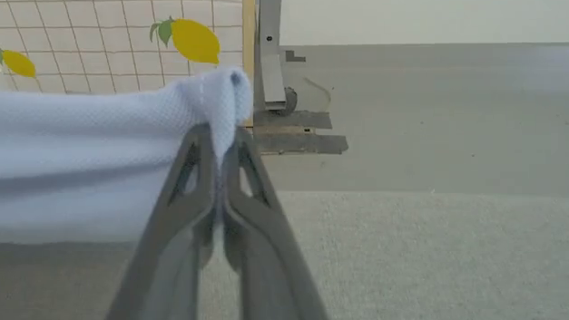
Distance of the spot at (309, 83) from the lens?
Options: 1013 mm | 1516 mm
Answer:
1013 mm
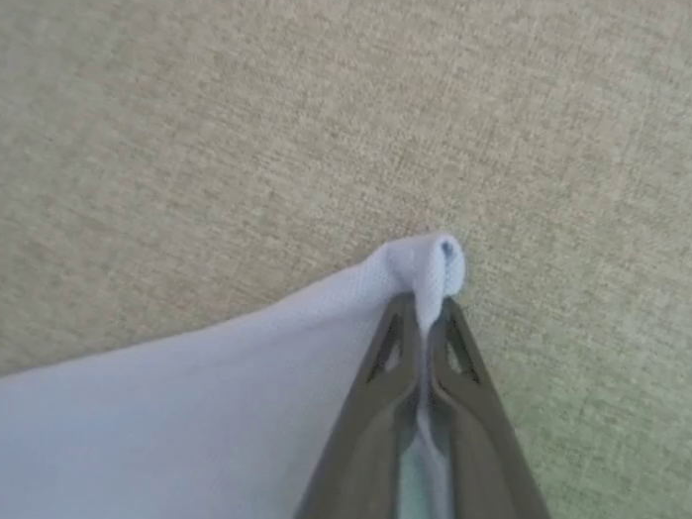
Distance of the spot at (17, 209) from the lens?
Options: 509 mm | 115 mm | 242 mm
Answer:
115 mm
